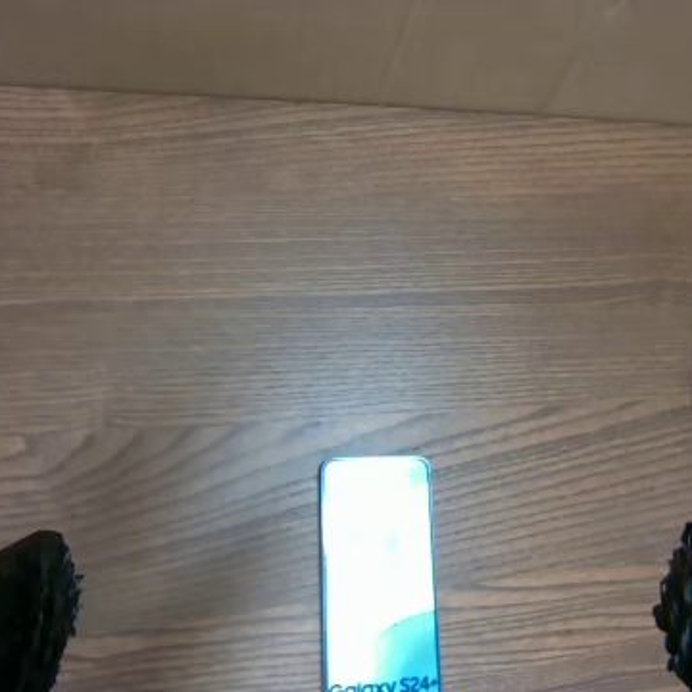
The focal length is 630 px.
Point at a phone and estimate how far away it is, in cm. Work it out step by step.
Location: (375, 518)
Edges: (321, 576), (432, 573)
Size in pixels = √((432 − 321)² + (576 − 573)²) = 111 px
Real size ≈ 7.4 cm
Depth = focal length × real size ÷ size in pixels = 630 × 7.4 ÷ 111 = 42.0 cm
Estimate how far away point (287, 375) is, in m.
0.439
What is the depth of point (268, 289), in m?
0.452
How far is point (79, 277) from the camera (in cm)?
42.5
